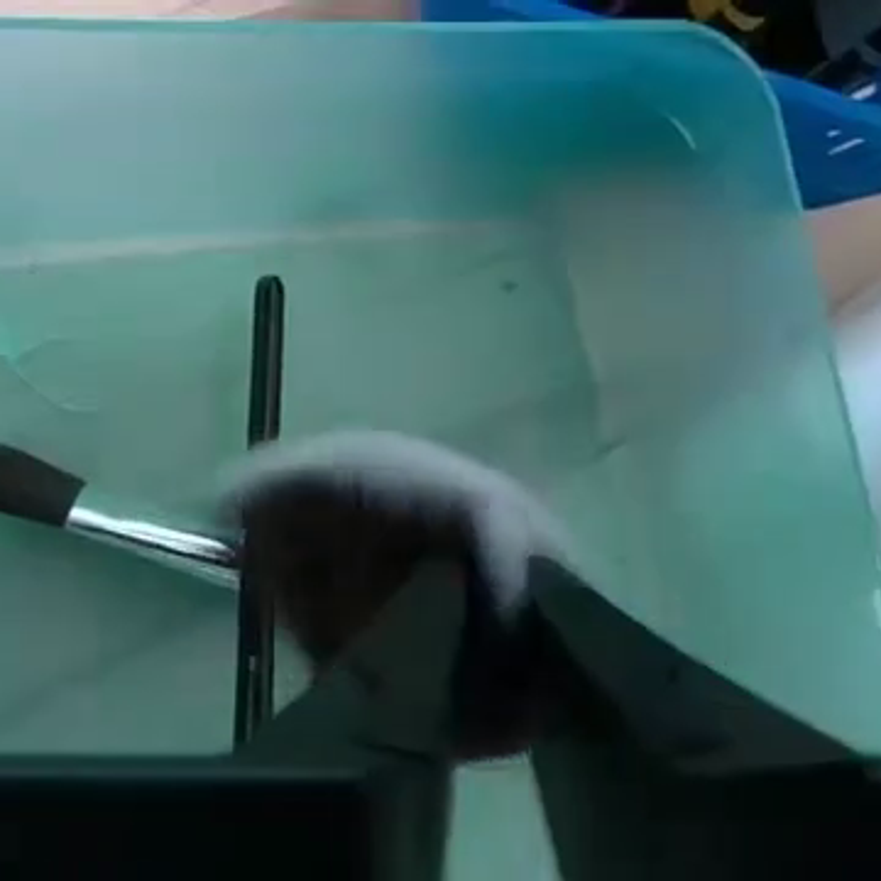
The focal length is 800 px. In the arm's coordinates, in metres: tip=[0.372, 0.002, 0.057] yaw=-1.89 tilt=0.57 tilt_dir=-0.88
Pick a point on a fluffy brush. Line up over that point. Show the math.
Fluffy brush: at (363, 534)
Going straight down, the gripper lands at: (362, 573)
Offset right in the picture ≈ -0.013 m
Offset up in the picture ≈ 0.007 m
Picture right, in the arm's axes = (cos(yaw), sin(yaw)) = (cos(-1.89), sin(-1.89)) = (-0.314, -0.949)
Picture up, in the arm's axes = (-sin(yaw), cos(yaw)) = (0.949, -0.314)
Move = offset right × picture right + offset up × picture up = -0.013 × (-0.314, -0.949) + 0.007 × (0.949, -0.314) = (0.011, 0.010) m
Target = tip + move = (0.372, 0.002) + (0.011, 0.010) = (0.383, 0.012) m
Length of the move = √(0.011² + 0.010²) = 0.015 m
Already lined up (within 0.02 m)? 0.015 < 0.02, so yes
